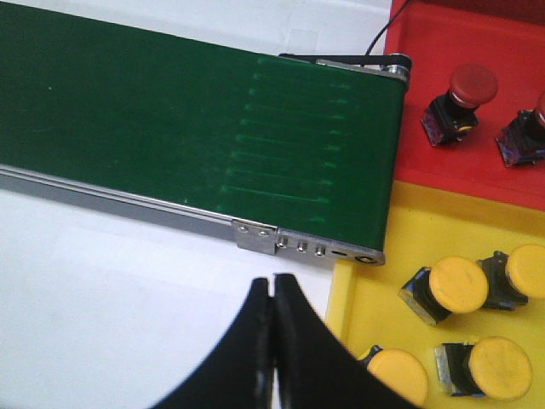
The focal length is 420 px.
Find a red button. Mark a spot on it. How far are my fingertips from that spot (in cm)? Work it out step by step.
Where the fingertips would meet: pixel (280, 310), depth ≈ 11.7 cm
Red button: pixel (473, 84), depth ≈ 33.8 cm
Ahead = object depth - fingertip depth = 33.8 - 11.7 = 22.1 cm
Right of the fingertips ≈ 16.0 cm
Down from the fingertips ≈ -12.0 cm
Straight-line distance = sqrt(ahead^2 + right^2 + down^2) = sqrt(22.1^2 + 16.0^2 + (-12.0)^2) = 29.8 cm
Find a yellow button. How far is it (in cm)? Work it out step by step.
Position in the image: (500, 366)
Edges: (480, 388), (520, 348)
Size in the image = sqrt((520 - 480)^2 + (388 - 348)^2) = 57 px
True size ≈ 3.7 cm
Depth = focal length * true size / size in the image = 420 * 3.7 / 57 = 27.3 cm
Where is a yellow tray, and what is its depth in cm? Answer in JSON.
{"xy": [434, 223], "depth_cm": 37.4}
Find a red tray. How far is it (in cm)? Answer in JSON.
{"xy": [444, 37], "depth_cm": 45.2}
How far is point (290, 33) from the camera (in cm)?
45.5
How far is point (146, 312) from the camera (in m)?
0.347
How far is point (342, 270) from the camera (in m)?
0.330
